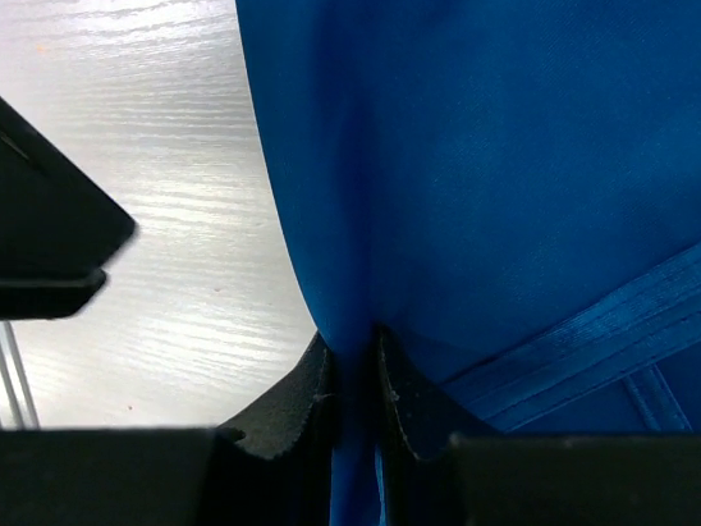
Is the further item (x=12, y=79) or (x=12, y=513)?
(x=12, y=79)

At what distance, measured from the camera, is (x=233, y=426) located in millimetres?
83

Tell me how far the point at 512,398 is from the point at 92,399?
0.215m

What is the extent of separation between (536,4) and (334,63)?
0.150 ft

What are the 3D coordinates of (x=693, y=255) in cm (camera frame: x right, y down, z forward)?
(7.1, -0.2, 10.2)

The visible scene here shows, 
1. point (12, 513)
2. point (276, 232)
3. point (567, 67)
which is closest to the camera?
point (12, 513)

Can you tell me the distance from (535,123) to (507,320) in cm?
4.7

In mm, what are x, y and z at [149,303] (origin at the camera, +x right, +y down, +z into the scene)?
(-82, 17, 205)

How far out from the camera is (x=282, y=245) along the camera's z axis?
16.1cm

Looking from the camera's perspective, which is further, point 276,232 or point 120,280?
point 120,280

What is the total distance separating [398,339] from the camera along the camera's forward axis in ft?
0.454

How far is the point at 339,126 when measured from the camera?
0.123 meters

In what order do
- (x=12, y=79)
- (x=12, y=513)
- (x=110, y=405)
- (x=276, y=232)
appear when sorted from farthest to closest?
(x=110, y=405), (x=12, y=79), (x=276, y=232), (x=12, y=513)

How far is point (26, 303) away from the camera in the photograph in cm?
10.2

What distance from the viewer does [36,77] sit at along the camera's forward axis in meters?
0.200

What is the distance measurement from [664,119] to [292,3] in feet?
0.276

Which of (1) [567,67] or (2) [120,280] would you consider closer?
(1) [567,67]

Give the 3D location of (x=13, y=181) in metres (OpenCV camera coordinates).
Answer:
(-0.045, -0.011, 0.068)

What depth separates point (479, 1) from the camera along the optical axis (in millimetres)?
107

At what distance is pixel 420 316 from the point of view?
135 millimetres

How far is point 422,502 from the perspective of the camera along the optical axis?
0.152 ft

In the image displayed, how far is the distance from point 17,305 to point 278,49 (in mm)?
80

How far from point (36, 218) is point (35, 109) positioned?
0.563 feet
